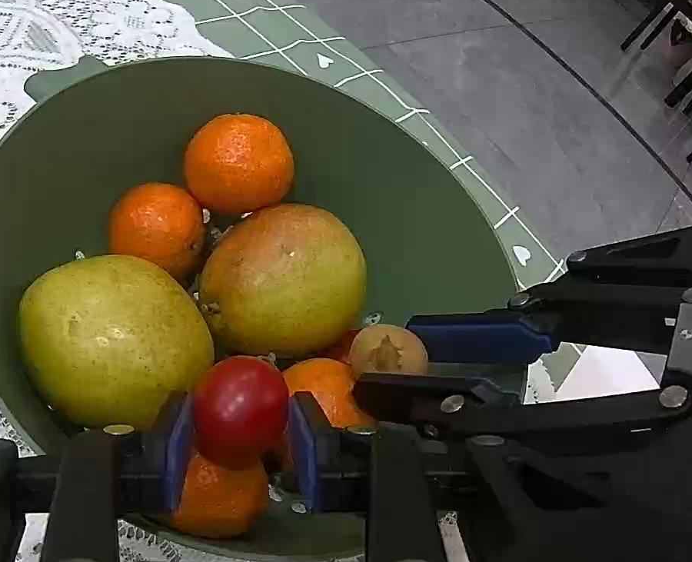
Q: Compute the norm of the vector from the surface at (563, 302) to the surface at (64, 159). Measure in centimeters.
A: 18.3cm
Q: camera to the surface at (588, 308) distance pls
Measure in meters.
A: 0.170m
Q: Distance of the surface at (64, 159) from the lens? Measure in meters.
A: 0.191m
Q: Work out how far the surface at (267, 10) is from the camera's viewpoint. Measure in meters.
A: 0.424m
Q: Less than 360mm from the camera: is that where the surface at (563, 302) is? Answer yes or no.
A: Yes
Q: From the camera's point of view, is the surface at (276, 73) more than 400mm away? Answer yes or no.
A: No
